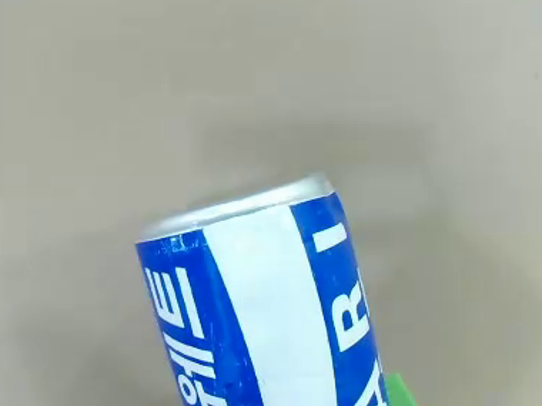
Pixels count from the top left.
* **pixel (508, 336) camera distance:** 18.2 centimeters
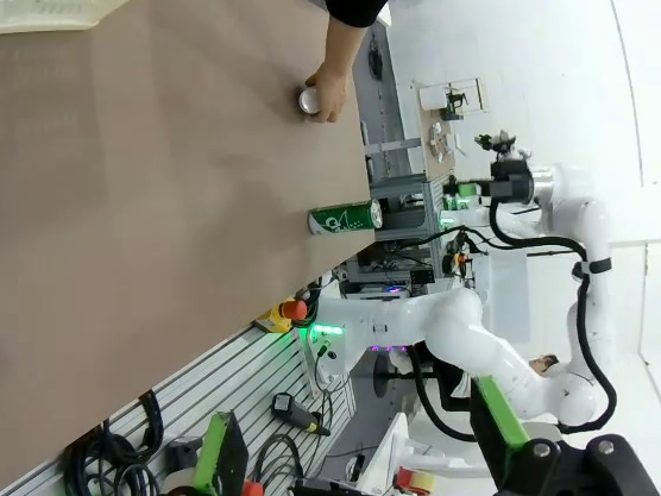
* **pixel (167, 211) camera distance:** 48.4 centimeters
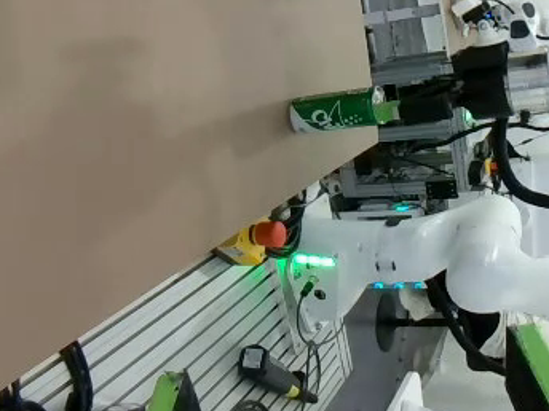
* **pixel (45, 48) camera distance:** 43.5 centimeters
